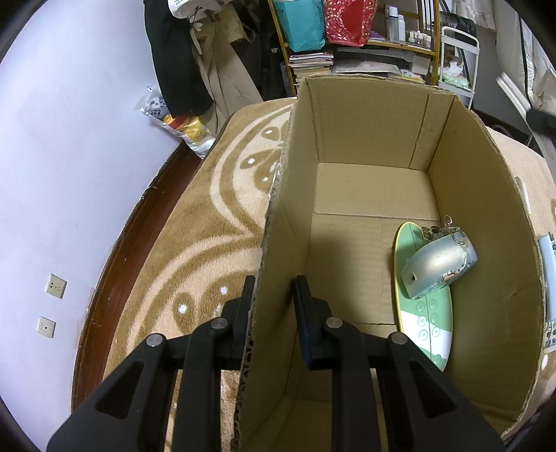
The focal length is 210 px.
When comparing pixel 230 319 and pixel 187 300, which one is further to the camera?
pixel 187 300

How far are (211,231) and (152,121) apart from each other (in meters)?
0.939

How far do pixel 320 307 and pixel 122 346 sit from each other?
264mm

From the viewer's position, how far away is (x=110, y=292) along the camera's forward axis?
0.791m

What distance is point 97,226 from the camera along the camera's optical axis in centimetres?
70.9

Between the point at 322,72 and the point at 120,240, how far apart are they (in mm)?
1200

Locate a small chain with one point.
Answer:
(432, 233)

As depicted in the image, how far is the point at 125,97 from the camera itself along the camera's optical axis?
65.0 centimetres

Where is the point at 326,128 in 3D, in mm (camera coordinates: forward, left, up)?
(184, -49, 93)

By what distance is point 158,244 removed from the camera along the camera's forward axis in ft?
0.869

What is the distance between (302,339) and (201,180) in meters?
0.294

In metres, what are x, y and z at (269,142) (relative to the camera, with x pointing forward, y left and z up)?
(0.312, 0.008, 0.130)

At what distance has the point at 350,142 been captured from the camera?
0.192 meters

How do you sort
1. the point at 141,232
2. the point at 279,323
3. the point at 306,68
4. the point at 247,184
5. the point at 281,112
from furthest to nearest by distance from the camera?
the point at 141,232
the point at 306,68
the point at 281,112
the point at 247,184
the point at 279,323

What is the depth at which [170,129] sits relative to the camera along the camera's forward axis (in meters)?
0.834

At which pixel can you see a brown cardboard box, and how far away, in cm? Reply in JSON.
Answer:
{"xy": [375, 115], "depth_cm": 15.7}

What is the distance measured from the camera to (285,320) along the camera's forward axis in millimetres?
114

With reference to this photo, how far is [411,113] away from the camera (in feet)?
0.464

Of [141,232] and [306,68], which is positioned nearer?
[306,68]
